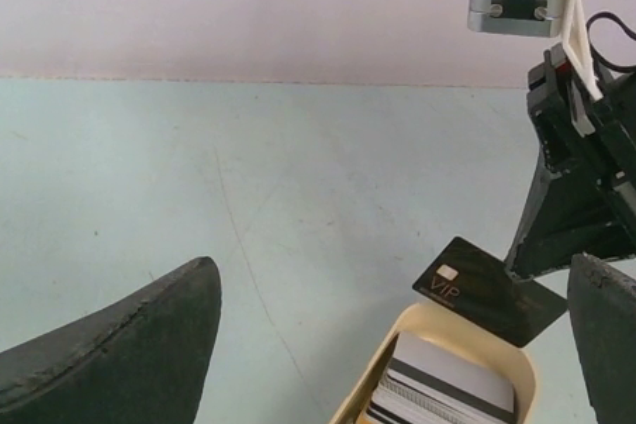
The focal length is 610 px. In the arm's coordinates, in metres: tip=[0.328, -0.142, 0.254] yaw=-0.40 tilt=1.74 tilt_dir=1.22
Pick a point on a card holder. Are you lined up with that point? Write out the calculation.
Card holder: at (443, 328)
Going straight down, the gripper lands: below the picture
Offset right in the picture ≈ 0.097 m
Offset up in the picture ≈ 0.165 m
Picture right, in the arm's axes = (cos(yaw), sin(yaw)) = (cos(-0.40), sin(-0.40)) = (0.921, -0.389)
Picture up, in the arm's axes = (-sin(yaw), cos(yaw)) = (0.389, 0.921)
Move = offset right * picture right + offset up * picture up = 0.097 * (0.921, -0.389) + 0.165 * (0.389, 0.921) = (0.154, 0.114) m
Goal = tip + move = (0.328, -0.142) + (0.154, 0.114) = (0.482, -0.028) m
Distance to move = sqrt(0.154^2 + 0.114^2) = 0.192 m
Lined up (within 0.02 m)? 0.192 >= 0.02, so no
